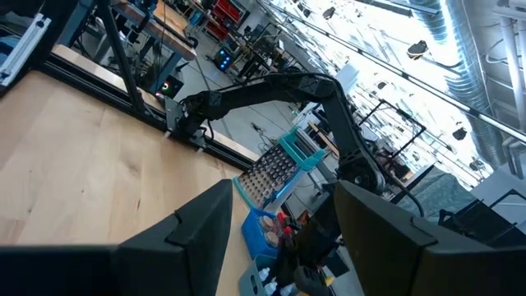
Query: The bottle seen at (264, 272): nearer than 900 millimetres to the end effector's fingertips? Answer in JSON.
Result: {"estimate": true}
